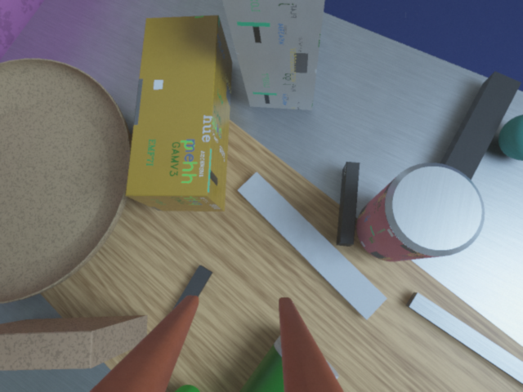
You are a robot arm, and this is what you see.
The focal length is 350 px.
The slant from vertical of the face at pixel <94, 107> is 68°.
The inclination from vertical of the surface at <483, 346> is 90°.
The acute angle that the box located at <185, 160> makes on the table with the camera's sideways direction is 88°.
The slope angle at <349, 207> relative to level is 0°.
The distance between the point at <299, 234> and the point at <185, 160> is 13.5 cm.
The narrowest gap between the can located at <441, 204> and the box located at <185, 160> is 13.9 cm.
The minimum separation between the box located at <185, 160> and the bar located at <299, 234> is 1.5 cm.
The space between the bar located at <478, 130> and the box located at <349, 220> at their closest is 6.9 cm.
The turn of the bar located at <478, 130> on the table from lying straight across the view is 59°.
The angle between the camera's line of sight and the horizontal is 76°.
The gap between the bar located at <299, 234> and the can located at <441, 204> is 2.1 cm.
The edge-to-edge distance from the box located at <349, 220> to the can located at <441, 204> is 0.5 cm.
